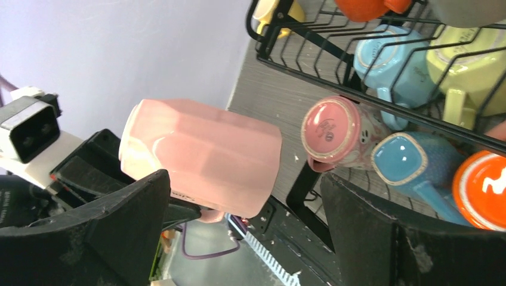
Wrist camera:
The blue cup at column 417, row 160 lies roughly 19 centimetres from the fingertips.
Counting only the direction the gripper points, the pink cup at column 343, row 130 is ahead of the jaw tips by 13 centimetres.
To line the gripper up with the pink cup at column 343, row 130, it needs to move 11 centimetres right.
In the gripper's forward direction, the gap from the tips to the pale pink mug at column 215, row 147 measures 3 centimetres.
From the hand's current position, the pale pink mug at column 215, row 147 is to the left.
